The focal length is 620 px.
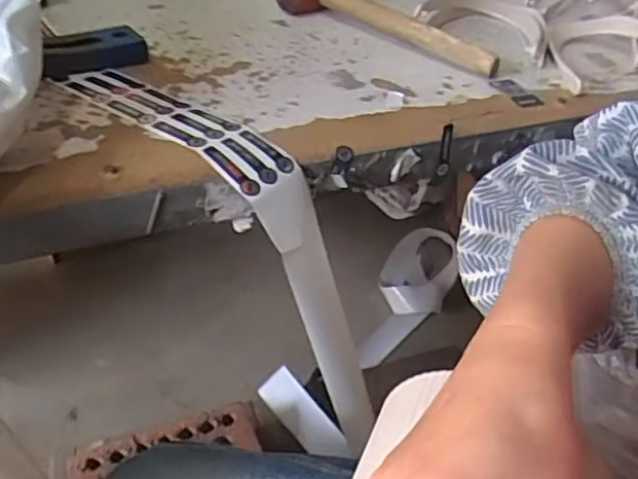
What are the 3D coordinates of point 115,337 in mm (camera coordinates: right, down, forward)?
(-389, 187, 1211)

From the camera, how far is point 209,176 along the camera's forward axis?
1.532 ft

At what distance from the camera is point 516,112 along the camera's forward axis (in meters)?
0.601

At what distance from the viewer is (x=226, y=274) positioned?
1.271m

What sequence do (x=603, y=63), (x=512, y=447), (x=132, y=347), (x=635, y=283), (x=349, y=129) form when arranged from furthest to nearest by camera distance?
(x=132, y=347) > (x=603, y=63) > (x=349, y=129) > (x=635, y=283) > (x=512, y=447)

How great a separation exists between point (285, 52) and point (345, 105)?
13.9 cm

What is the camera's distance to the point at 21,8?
45.2cm

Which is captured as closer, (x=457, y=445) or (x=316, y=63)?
(x=457, y=445)

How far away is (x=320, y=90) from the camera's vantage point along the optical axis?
1.911 ft

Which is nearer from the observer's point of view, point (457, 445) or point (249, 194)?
point (457, 445)

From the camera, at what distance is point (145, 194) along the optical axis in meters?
0.451

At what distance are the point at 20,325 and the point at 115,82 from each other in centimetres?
73.5

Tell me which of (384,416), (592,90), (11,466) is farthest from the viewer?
(592,90)

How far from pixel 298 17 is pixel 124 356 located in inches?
30.17

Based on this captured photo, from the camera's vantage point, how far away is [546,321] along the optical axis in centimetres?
22.9

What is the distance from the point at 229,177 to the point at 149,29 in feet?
1.026

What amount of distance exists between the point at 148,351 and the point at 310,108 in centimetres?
83.4

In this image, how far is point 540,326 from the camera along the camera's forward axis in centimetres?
22.7

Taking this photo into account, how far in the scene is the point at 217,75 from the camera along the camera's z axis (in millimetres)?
603

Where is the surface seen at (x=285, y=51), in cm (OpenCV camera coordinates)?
(-3.7, -20.4, 66.5)

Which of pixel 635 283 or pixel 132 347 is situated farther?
pixel 132 347

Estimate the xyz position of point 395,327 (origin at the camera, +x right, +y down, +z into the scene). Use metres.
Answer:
(0.160, 0.183, 1.300)

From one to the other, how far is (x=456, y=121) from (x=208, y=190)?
23.9cm
